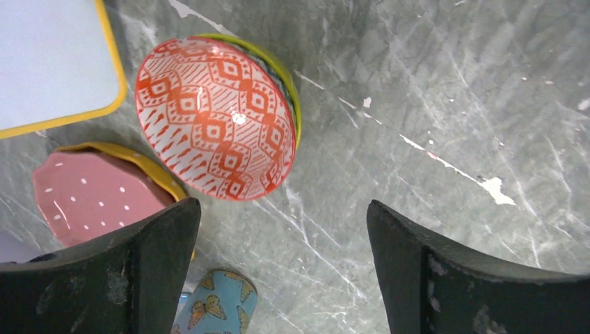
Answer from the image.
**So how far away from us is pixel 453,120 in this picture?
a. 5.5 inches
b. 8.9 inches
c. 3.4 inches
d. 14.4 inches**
b.

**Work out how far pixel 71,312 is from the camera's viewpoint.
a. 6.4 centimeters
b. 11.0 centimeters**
a.

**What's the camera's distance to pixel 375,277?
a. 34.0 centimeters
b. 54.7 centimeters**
a.

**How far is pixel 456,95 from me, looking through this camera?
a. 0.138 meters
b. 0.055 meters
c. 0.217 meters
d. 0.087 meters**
c.

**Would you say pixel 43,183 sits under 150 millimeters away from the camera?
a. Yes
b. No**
b.

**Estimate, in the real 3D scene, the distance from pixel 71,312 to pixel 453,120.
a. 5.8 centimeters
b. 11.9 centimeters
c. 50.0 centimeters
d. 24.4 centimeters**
d.

